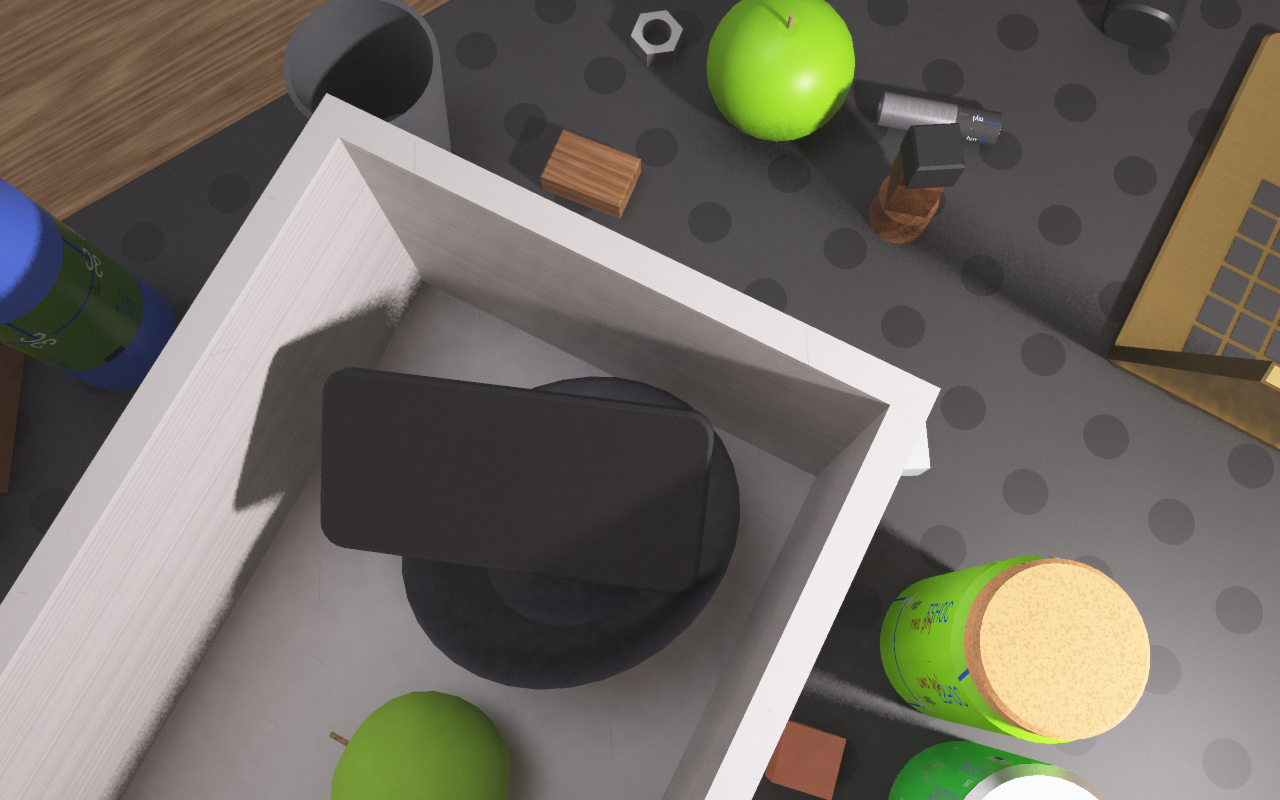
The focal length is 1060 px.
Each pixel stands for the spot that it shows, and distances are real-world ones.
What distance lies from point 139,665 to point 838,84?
0.430m

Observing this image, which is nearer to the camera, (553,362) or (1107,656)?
(1107,656)

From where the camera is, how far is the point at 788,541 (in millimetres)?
521

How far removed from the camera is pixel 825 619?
0.367 m

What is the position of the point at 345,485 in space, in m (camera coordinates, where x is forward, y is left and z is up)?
(0.435, 0.121, -0.035)

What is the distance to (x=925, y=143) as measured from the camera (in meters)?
0.501

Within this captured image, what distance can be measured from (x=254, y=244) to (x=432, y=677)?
23.7cm

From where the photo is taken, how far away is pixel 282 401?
472mm

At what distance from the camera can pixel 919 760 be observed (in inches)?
19.73

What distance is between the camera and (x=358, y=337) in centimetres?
52.0

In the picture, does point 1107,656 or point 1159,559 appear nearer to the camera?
point 1107,656

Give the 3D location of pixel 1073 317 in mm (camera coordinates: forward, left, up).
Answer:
(569, -233, 44)

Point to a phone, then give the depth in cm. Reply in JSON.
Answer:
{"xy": [515, 478], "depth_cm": 42.4}

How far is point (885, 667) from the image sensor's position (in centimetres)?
51.9

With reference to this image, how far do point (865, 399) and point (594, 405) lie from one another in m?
0.103

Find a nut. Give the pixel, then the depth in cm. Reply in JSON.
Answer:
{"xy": [656, 26], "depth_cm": 60.2}

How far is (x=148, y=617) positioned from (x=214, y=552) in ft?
0.138

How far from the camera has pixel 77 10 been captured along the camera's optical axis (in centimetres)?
135.7

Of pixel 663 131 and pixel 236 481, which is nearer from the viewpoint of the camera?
pixel 236 481
